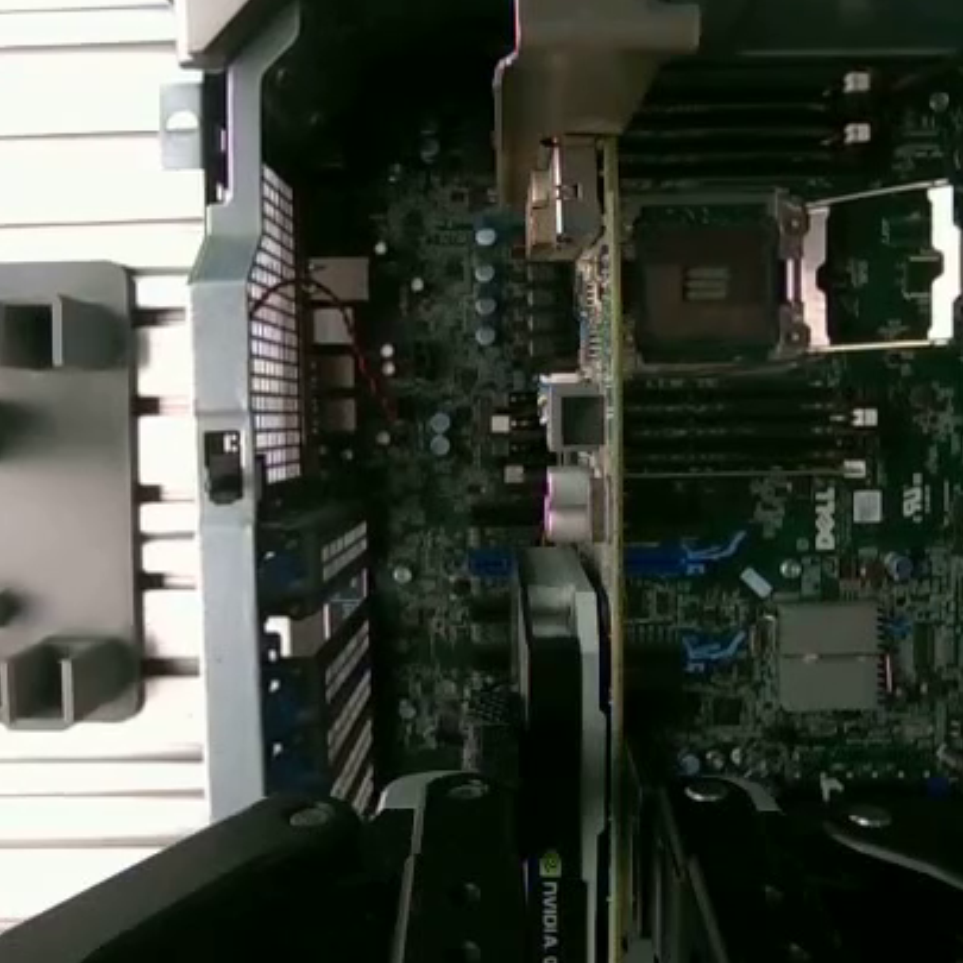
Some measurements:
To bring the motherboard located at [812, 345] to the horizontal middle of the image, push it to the left.
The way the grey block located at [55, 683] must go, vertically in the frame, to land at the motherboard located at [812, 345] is up.
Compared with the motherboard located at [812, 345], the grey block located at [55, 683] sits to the left in the photo.
